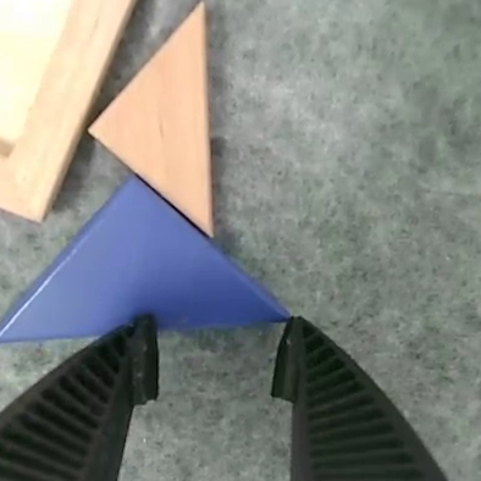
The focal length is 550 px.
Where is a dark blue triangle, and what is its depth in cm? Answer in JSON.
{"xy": [145, 278], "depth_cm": 11.5}
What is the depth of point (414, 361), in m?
0.14
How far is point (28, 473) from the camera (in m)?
0.08
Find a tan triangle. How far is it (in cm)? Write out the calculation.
Position in the image: (165, 125)
Opposite edges: (91, 123), (207, 119)
Span in pixels = sqrt((207 - 91)**2 + (123 - 119)**2) = 116 px
Physical span ~ 2.3 cm
Depth = focal length * physical span / span in pixels = 550 * 2.3 / 116 = 10.9 cm
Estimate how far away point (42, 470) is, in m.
0.08
